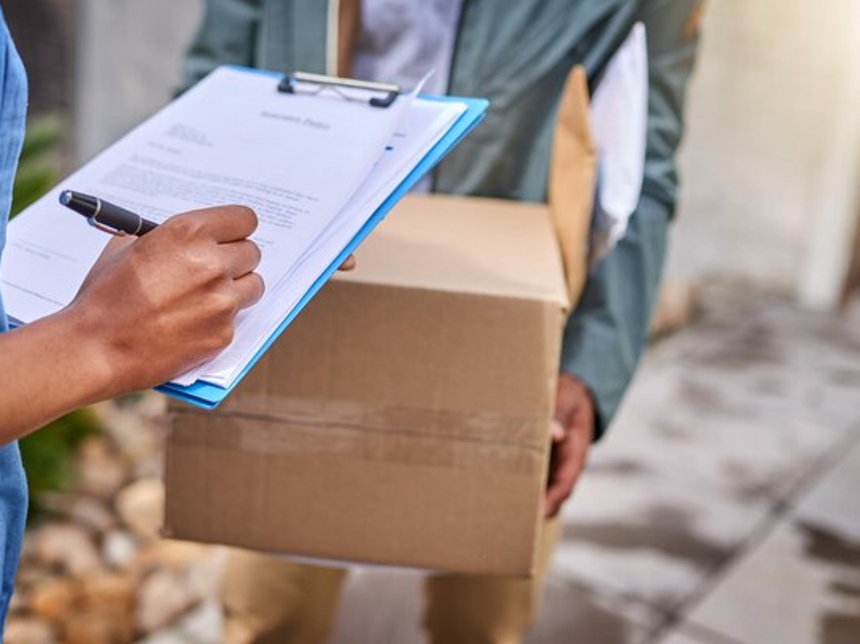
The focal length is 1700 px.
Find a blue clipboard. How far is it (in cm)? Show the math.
Pixel: (423, 166)
Edge pixels: (194, 404), (474, 99)
Span in pixels = √((474 - 194)² + (404 - 99)²) = 414 px
True span ≈ 26.0 cm
Depth = focal length · true span / span in pixels = 1700 · 26.0 / 414 = 106.8 cm
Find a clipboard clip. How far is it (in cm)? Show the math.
Pixel: (339, 88)
Edge pixels: (280, 80), (398, 94)
Span in pixels = √((398 - 280)² + (94 - 80)²) = 119 px
True span ≈ 8.2 cm
Depth = focal length · true span / span in pixels = 1700 · 8.2 / 119 = 117.1 cm
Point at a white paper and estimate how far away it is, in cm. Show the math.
Pixel: (231, 164)
Edge pixels: (2, 266), (463, 110)
Span in pixels = √((463 - 2)² + (266 - 110)²) = 487 px
True span ≈ 31.1 cm
Depth = focal length · true span / span in pixels = 1700 · 31.1 / 487 = 108.6 cm
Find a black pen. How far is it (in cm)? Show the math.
Pixel: (107, 215)
Edge pixels: (59, 196), (150, 231)
Span in pixels = √((150 - 59)² + (231 - 196)²) = 97 px
True span ≈ 5.6 cm
Depth = focal length · true span / span in pixels = 1700 · 5.6 / 97 = 98.1 cm
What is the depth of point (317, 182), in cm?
106.8
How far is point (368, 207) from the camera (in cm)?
104.3
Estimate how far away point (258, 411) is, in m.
1.213
